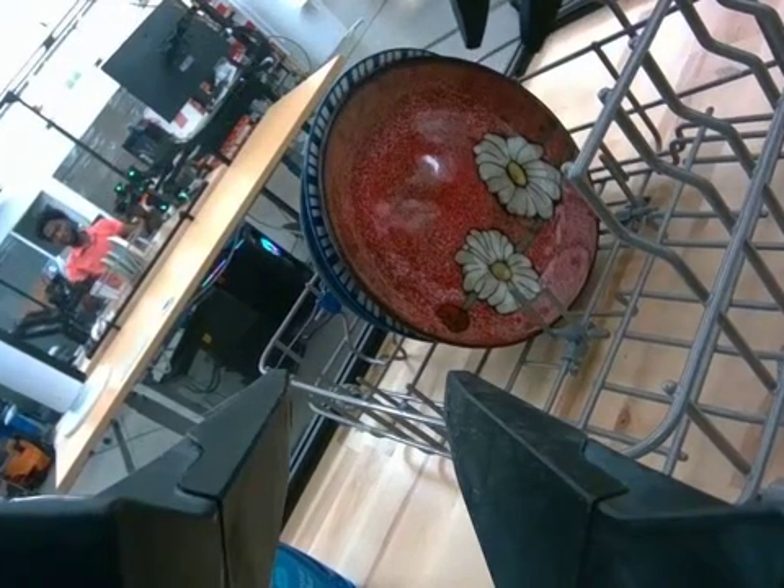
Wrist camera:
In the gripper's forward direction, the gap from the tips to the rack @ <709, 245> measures 222 mm.
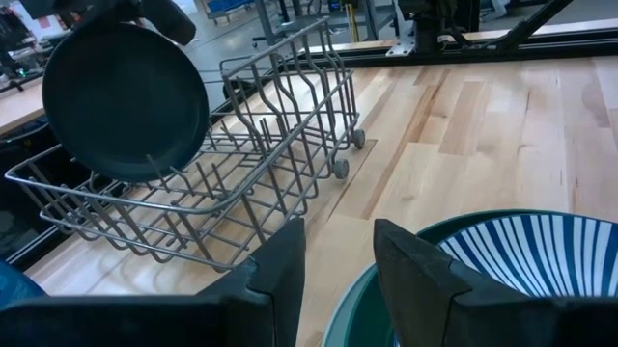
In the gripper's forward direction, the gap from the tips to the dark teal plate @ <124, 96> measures 278 mm.
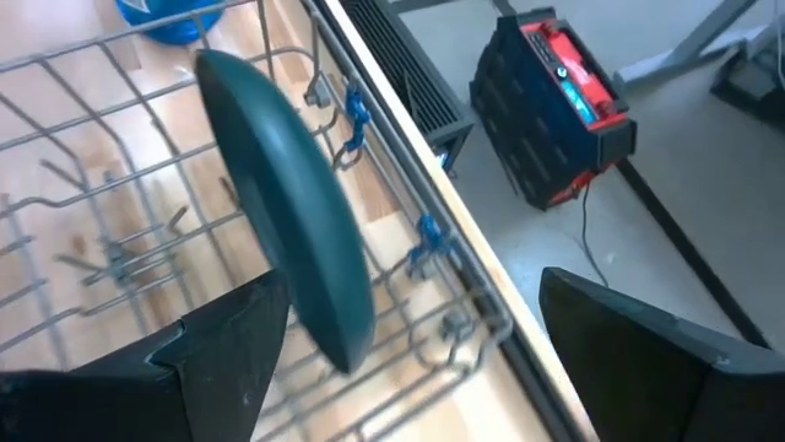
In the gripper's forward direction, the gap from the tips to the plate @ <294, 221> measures 50 mm.
